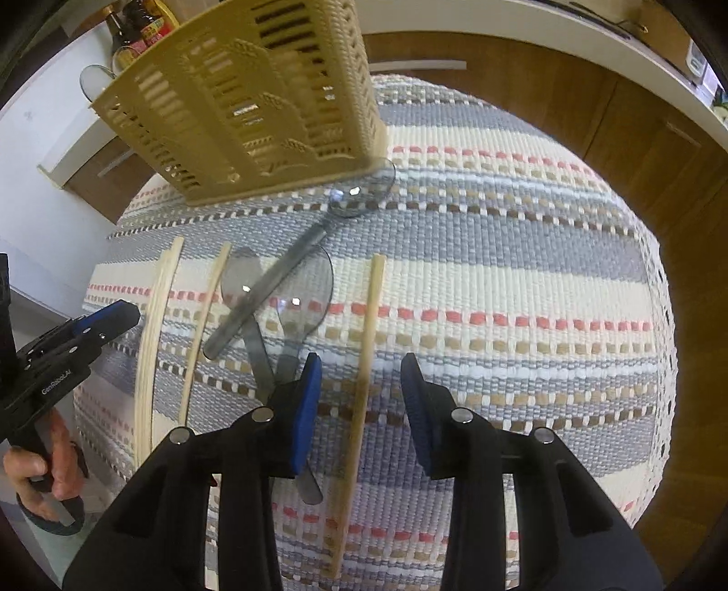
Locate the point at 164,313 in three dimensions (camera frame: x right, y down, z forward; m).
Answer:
(-0.160, 0.014, 0.185)

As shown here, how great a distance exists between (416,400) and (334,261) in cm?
10.6

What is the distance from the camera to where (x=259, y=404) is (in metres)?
0.149

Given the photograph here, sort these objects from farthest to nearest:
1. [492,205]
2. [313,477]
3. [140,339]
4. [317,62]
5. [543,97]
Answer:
[543,97]
[140,339]
[492,205]
[313,477]
[317,62]

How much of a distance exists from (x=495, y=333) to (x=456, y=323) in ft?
0.073

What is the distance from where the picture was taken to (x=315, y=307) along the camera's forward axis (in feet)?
0.530

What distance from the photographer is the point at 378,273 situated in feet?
0.528

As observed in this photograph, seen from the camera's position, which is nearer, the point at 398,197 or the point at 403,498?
the point at 403,498

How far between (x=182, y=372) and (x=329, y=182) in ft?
0.570

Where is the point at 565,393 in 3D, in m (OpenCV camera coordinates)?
(0.112, 0.054, 0.118)

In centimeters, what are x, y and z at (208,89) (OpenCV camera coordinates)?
(-8.6, -11.4, 10.6)

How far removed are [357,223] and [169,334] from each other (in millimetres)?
164

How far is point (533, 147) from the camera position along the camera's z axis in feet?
0.557

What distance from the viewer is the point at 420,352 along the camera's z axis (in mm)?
142

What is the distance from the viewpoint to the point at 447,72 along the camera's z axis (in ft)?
0.755

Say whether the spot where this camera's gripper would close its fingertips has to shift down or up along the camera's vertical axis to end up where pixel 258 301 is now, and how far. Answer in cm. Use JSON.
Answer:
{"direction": "up", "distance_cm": 3.3}

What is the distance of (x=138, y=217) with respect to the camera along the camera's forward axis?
24.2cm

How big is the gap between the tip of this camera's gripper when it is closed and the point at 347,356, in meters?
0.022

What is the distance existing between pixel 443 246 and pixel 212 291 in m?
0.159

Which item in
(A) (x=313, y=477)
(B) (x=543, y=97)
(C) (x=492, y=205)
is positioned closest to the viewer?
(A) (x=313, y=477)

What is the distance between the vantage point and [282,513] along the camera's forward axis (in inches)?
4.86

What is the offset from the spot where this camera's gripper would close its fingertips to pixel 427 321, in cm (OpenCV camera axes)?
(3.3, -2.3, 1.8)

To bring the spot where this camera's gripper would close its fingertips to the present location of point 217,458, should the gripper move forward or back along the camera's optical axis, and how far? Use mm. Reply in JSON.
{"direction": "back", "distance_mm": 70}

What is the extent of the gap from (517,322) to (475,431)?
9.4 cm

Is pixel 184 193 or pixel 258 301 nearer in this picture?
pixel 258 301

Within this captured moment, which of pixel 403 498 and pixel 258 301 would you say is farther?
pixel 258 301

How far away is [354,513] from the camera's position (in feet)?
0.389
